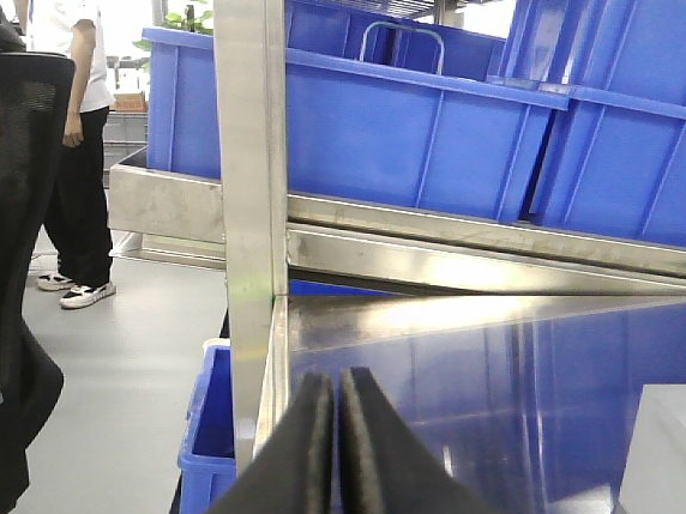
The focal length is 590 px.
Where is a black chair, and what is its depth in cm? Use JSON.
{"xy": [8, 301], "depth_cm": 87.3}
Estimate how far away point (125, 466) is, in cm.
153.2
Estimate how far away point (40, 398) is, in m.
0.943
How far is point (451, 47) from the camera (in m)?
1.270
